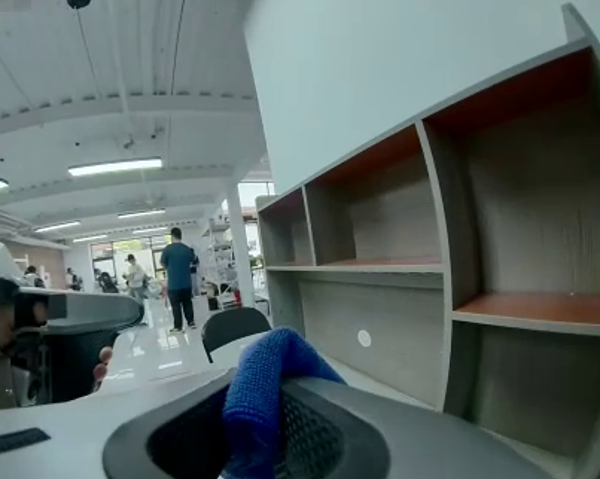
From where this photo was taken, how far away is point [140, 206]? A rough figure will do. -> Somewhere near 156 in.
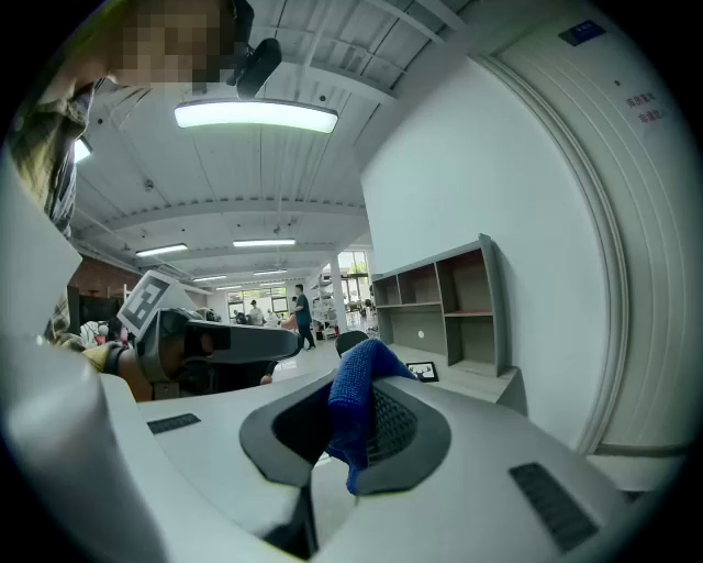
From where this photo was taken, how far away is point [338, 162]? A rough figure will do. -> Somewhere near 79 in.
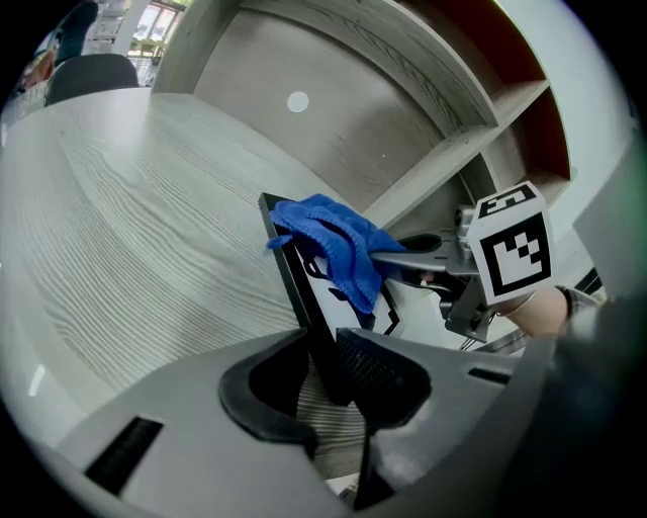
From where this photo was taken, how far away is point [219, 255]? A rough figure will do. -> Somewhere near 4 in.
